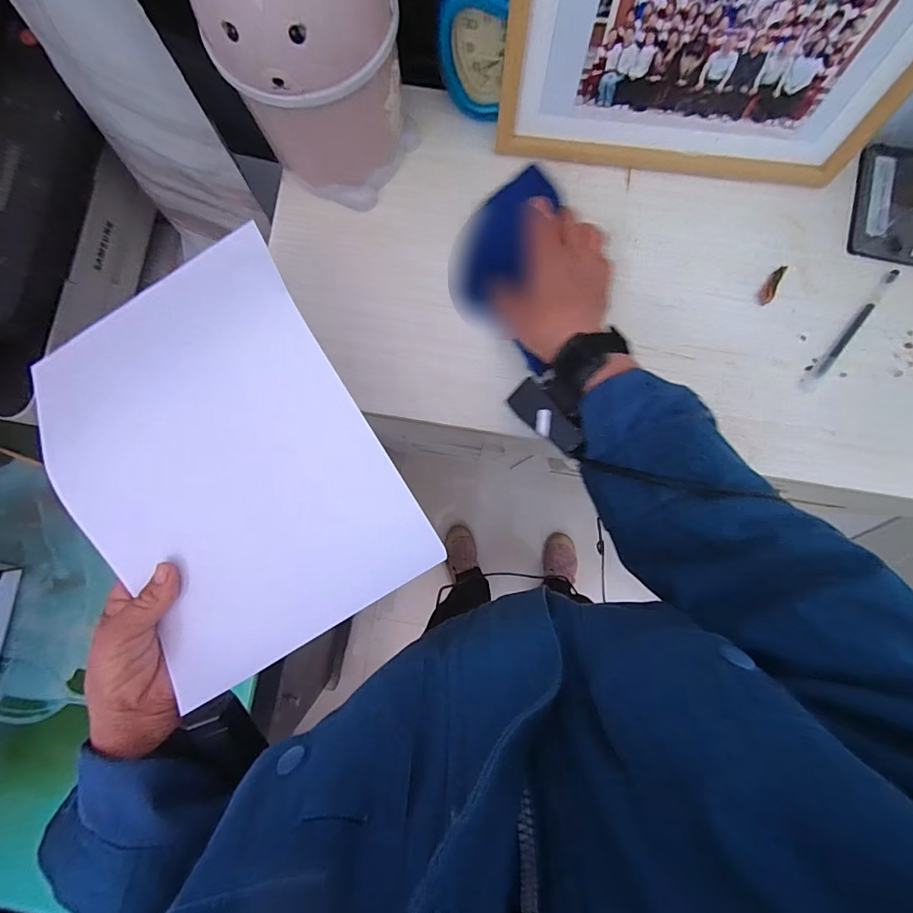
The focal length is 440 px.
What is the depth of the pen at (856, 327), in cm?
41.3
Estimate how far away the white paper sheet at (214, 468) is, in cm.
31.7
